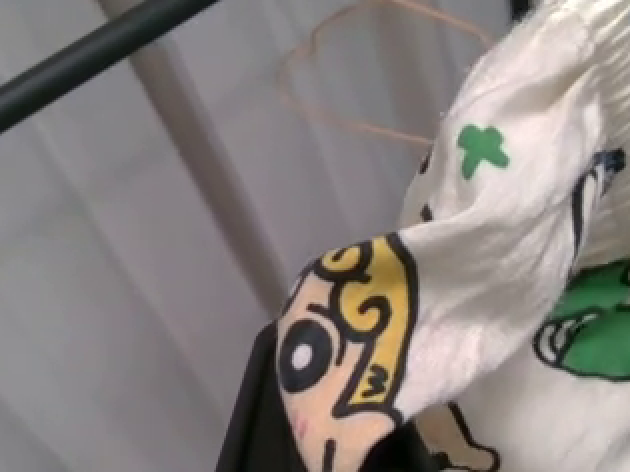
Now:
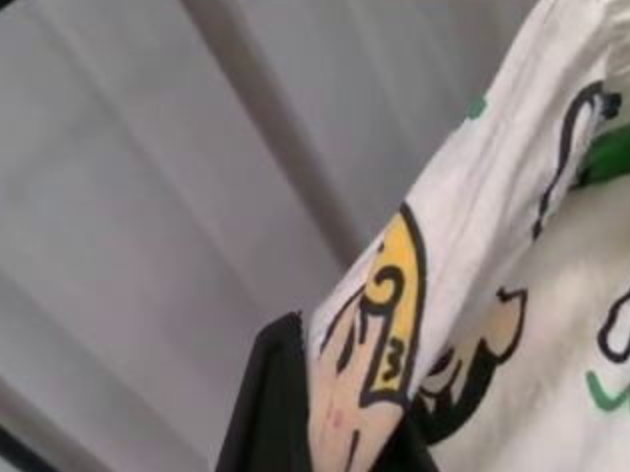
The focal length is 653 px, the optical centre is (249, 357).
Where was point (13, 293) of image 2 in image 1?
out of view
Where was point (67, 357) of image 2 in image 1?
[14, 439]
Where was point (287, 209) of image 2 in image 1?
[241, 305]
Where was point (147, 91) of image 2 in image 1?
[115, 190]
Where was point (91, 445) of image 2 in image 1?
out of view
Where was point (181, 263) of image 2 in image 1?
[135, 351]
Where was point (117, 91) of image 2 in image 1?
[86, 189]
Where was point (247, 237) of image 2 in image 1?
[201, 329]
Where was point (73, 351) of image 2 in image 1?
[21, 433]
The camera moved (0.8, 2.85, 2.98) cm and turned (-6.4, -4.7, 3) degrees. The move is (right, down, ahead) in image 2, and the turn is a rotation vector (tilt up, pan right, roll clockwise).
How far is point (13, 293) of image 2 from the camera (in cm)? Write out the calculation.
Match in image 1: out of view, so can't triangulate
Depth ≈ 89.1 cm
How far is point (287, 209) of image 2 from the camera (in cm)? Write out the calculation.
Match in image 1: (241, 305)
Lens distortion: small
Corrected for the turn = (241, 305) rotated by (6.4, 4.7, -3) degrees = (290, 230)
Disparity in y = 230 - 209 = 21 px
Pixels from centre = 230 - 357 = -127 px
Depth = (focal length * move down - pixels from centre * move ahead) / disparity = (653 * 2.85 - (-127) * 2.98) / 21 = (1861.05 - (-378.46)) / 21 = 2239.51 / 21 = 106.6 cm
